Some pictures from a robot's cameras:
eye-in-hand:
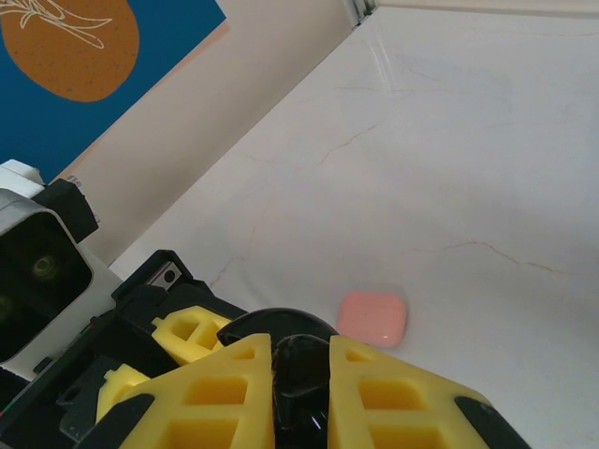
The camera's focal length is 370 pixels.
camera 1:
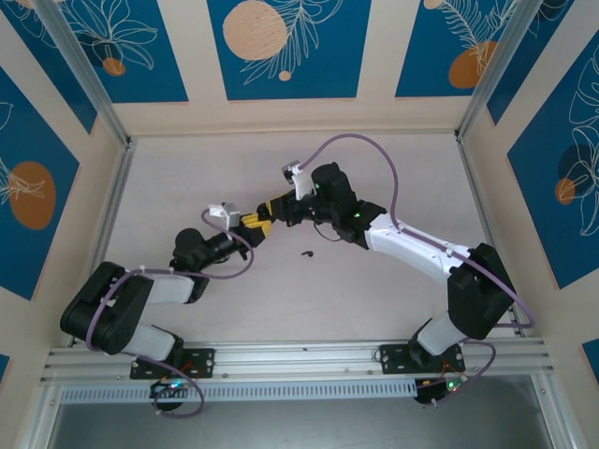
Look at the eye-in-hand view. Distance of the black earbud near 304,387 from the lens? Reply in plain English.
The black earbud near 304,387 appears at a camera distance of 3.4 in.
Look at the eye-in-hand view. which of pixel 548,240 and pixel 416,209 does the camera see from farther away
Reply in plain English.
Of pixel 548,240 and pixel 416,209, the one farther from the camera is pixel 416,209.
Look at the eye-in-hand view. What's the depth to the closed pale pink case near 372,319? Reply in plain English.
The closed pale pink case near 372,319 is at a depth of 12.1 in.
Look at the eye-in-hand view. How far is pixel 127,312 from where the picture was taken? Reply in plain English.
The distance from the camera to pixel 127,312 is 5.9 in.
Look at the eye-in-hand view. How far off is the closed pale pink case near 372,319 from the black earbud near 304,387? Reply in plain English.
Between the black earbud near 304,387 and the closed pale pink case near 372,319, the distance is 9.2 in.
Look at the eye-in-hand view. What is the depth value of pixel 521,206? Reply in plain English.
The photo places pixel 521,206 at a depth of 12.6 in.
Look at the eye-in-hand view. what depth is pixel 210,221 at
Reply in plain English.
The range from the camera to pixel 210,221 is 20.2 in.
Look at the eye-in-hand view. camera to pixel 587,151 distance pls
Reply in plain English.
Pixel 587,151 has a depth from the camera of 12.6 in.
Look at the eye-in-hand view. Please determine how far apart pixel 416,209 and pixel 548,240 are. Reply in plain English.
Going straight from pixel 416,209 to pixel 548,240 covers 4.5 in.
